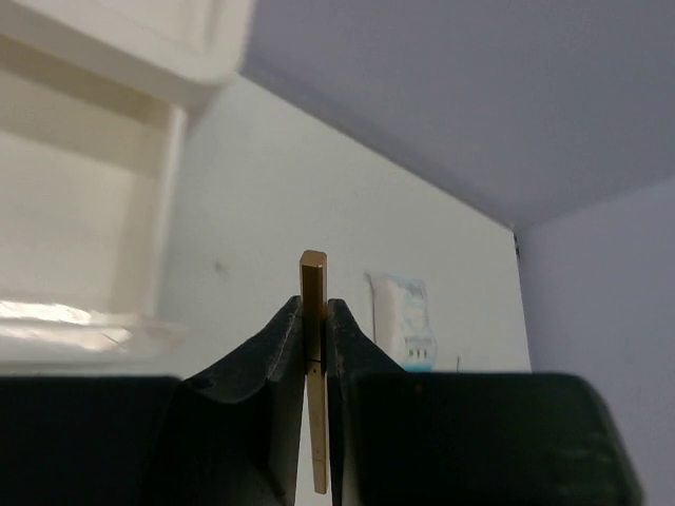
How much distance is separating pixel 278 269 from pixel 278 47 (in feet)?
0.919

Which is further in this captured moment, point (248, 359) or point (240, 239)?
point (240, 239)

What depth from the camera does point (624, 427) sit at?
1.23 inches

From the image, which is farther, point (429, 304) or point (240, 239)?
point (429, 304)

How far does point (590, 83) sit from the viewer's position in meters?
0.530

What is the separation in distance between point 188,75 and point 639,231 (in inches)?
32.49

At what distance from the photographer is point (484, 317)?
70.8 cm

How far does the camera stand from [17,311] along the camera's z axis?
0.184 metres

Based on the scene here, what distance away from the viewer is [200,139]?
461 millimetres

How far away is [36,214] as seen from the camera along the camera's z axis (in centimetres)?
19.9

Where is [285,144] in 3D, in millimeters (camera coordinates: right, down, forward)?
(-63, -150, 537)

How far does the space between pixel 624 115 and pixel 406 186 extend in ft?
1.055

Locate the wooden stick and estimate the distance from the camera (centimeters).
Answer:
(313, 276), 11.6 centimeters

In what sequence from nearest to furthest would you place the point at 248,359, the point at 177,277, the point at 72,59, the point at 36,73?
the point at 248,359 < the point at 72,59 < the point at 36,73 < the point at 177,277

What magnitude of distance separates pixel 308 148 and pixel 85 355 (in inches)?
18.19

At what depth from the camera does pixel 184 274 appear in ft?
1.323

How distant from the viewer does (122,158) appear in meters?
0.228

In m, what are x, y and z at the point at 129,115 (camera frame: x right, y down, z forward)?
(-0.117, -0.082, 0.233)
